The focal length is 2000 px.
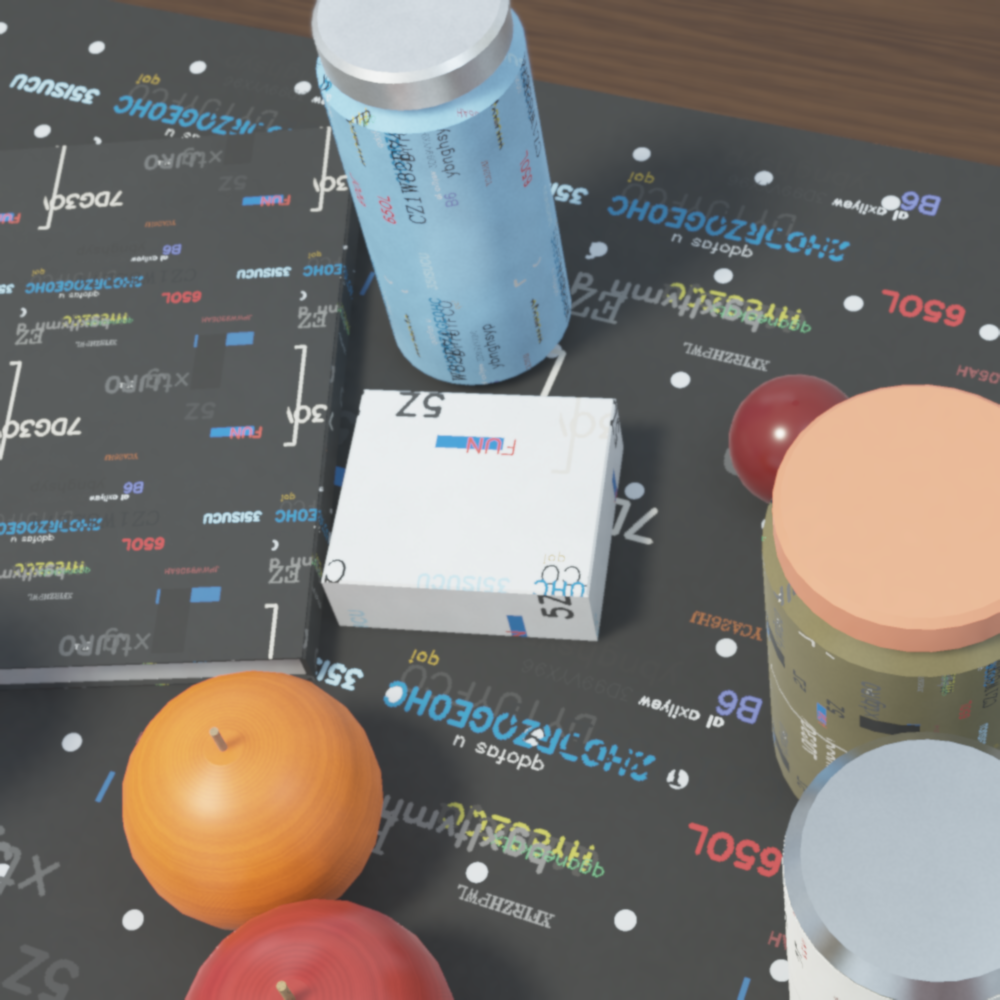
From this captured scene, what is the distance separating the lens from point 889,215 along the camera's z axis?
27.82 inches

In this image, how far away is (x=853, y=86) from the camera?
173.4cm

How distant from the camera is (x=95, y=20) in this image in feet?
2.690

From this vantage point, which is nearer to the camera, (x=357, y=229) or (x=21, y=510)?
(x=21, y=510)

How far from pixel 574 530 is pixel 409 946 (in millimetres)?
149

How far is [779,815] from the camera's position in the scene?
590mm

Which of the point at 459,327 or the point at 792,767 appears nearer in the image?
the point at 792,767

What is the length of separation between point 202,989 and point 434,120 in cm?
25.2

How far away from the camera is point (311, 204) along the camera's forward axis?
72.7cm

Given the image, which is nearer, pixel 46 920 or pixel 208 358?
pixel 46 920

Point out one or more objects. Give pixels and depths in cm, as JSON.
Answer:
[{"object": "box", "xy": [476, 514], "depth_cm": 62.7}]

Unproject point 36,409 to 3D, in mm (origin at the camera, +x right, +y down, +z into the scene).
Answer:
(-161, -31, 693)

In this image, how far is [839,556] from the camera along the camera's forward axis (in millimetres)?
482

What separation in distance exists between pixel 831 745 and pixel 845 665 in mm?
49

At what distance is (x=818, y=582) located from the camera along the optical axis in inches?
18.86

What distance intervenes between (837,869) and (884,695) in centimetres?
6.0

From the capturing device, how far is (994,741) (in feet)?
1.715

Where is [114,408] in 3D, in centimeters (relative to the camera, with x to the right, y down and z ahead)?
(-13.3, -3.1, 68.8)
